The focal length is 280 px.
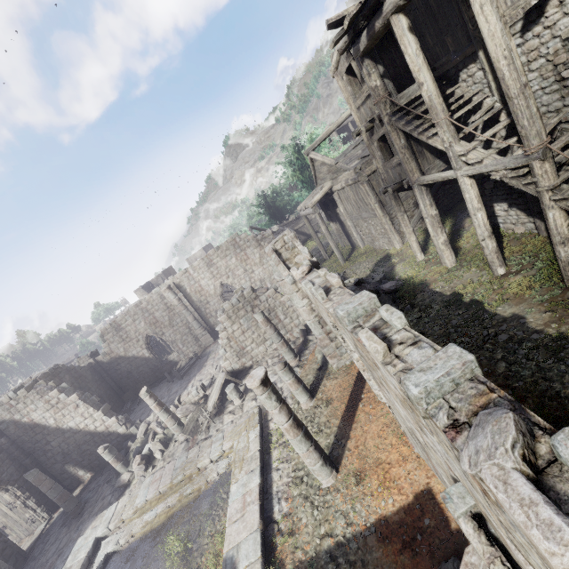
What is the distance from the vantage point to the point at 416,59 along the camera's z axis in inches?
315

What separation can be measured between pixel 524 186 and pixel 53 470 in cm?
2630

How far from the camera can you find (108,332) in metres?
25.4

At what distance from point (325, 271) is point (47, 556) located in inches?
732

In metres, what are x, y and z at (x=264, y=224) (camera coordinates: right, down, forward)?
(-3.99, -11.98, 56.81)

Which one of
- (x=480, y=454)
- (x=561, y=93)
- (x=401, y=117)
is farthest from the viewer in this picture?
(x=401, y=117)

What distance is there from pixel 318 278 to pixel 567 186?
6.38 metres

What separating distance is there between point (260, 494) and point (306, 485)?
1.53 meters

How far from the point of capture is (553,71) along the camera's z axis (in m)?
7.32

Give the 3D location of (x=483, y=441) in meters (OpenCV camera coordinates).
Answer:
(1.61, 1.27, 2.31)

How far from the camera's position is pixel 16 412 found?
1625 centimetres

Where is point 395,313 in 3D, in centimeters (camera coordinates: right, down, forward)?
(178, 46, 456)

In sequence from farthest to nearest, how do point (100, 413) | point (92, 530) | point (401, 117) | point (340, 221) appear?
1. point (340, 221)
2. point (100, 413)
3. point (92, 530)
4. point (401, 117)

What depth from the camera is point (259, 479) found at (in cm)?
907

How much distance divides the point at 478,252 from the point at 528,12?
7336 millimetres

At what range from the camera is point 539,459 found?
2.18 meters

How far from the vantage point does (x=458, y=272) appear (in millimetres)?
11688

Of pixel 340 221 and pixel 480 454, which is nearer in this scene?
pixel 480 454

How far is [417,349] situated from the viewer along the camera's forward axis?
12.8ft

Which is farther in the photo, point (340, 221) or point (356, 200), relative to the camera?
point (340, 221)

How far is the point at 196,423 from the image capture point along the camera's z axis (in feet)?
48.5

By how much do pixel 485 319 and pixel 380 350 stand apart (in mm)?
6764

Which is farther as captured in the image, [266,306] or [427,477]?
[266,306]
